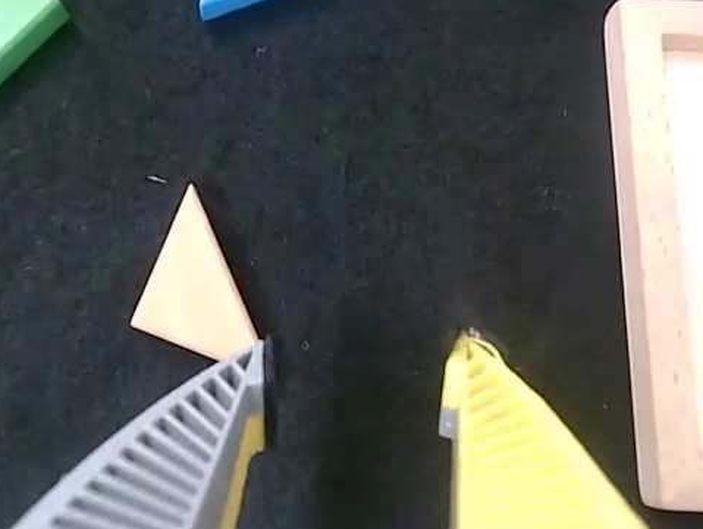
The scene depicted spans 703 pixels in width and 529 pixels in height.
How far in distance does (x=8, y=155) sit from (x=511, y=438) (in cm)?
13.0

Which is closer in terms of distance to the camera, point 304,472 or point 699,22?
point 304,472

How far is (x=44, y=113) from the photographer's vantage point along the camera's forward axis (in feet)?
0.523

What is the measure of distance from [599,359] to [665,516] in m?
0.035

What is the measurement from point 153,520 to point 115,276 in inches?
3.11

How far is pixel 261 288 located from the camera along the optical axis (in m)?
0.154

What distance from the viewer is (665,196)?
16.0 centimetres

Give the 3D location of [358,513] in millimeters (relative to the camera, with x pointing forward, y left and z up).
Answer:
(145, -2, -54)

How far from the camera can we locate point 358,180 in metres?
0.162

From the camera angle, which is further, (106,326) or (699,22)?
(699,22)

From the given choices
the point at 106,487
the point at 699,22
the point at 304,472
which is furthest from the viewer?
the point at 699,22

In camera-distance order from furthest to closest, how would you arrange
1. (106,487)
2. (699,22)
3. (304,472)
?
(699,22), (304,472), (106,487)

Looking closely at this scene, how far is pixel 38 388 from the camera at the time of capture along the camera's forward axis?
0.146 metres

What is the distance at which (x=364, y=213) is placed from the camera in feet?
0.524

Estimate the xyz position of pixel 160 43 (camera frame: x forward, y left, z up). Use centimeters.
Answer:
(16.6, 4.8, 5.6)

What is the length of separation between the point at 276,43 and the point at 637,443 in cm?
12.6

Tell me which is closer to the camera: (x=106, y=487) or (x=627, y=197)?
(x=106, y=487)

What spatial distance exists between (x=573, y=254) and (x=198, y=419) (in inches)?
3.86

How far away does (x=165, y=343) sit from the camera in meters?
0.149

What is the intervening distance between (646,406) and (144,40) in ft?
0.478

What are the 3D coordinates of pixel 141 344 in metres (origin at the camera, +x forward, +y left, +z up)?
(0.149, 0.048, -0.018)

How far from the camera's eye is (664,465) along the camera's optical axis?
0.481ft

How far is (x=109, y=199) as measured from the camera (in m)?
0.156
